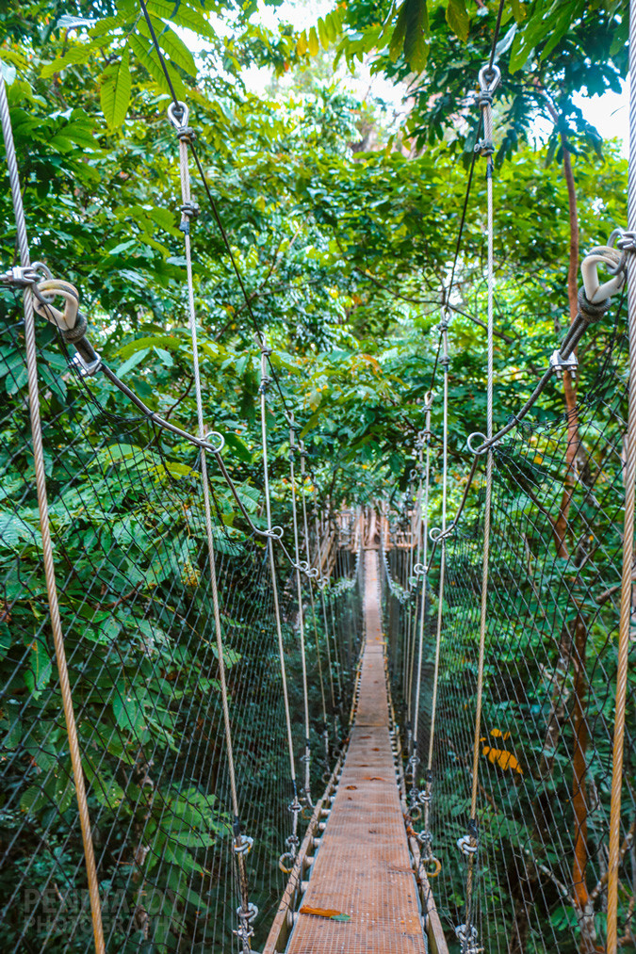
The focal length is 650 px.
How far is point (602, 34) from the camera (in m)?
1.80
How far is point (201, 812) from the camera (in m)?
1.61
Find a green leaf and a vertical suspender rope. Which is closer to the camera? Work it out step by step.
Green leaf: pixel (116, 90), depth ≈ 135.2 cm
Vertical suspender rope: pixel (186, 229), depth ≈ 156.6 cm
Comparison: 135.2 < 156.6
Closer: green leaf
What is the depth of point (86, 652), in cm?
145.9
